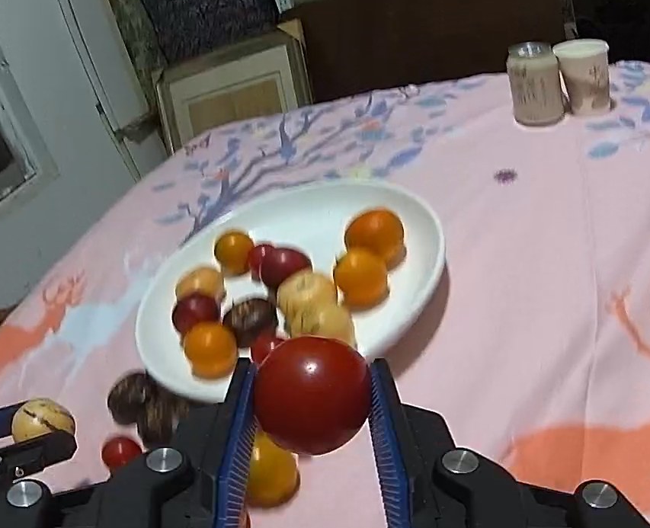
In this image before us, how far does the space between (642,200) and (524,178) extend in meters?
0.126

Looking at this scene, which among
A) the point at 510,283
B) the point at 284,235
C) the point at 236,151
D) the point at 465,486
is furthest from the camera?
the point at 236,151

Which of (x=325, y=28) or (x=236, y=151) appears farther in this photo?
(x=325, y=28)

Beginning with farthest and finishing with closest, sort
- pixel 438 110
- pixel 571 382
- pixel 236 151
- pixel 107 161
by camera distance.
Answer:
pixel 107 161, pixel 236 151, pixel 438 110, pixel 571 382

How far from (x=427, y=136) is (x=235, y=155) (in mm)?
303

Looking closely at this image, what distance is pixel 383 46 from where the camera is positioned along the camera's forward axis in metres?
1.362

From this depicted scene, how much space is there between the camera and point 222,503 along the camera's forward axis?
0.228 feet

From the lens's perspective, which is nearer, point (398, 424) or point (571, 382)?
point (398, 424)

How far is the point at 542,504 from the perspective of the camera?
69 millimetres

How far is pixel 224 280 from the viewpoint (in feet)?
1.411

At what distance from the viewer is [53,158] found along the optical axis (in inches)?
54.93

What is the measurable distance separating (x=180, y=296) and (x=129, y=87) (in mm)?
1591

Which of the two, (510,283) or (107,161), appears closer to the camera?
(510,283)

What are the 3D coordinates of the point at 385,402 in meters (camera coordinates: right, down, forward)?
(0.013, 0.031, 0.100)

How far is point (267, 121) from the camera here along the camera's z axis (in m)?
0.813

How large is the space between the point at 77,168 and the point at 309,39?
0.927 meters

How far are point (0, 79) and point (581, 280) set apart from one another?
5.494 feet

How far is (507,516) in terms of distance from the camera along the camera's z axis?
6.2 centimetres

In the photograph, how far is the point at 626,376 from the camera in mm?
227

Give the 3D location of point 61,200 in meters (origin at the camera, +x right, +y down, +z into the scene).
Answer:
(-0.911, -0.218, 1.433)

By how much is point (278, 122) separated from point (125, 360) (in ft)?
1.754

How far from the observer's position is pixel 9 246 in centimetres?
125.9

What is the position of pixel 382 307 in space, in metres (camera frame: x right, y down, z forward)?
(0.041, 0.032, 0.339)
